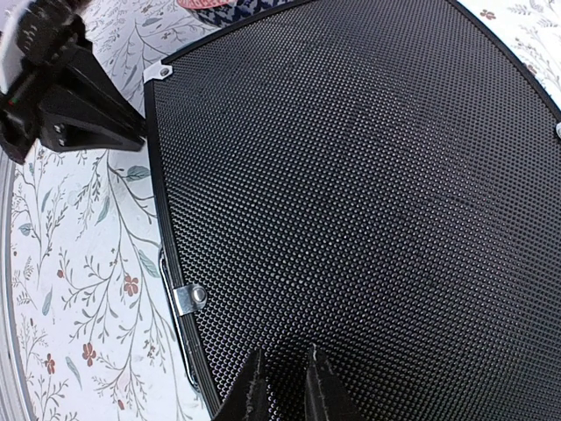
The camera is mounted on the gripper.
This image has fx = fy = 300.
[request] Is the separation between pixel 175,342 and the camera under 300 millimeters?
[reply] Yep
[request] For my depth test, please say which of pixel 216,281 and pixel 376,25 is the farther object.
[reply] Pixel 376,25
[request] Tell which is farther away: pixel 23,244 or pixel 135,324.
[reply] Pixel 23,244
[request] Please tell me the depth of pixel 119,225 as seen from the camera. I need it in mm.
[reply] 209 millimeters
